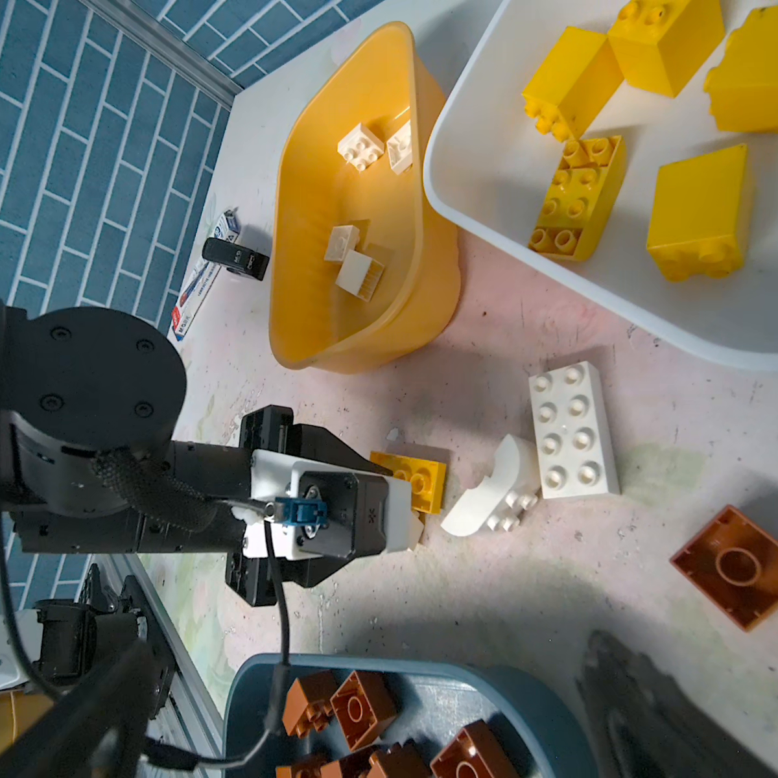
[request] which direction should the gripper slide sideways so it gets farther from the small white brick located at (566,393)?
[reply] left
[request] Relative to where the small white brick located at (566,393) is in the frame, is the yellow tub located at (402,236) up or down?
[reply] up
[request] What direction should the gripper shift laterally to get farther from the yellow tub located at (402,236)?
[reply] left
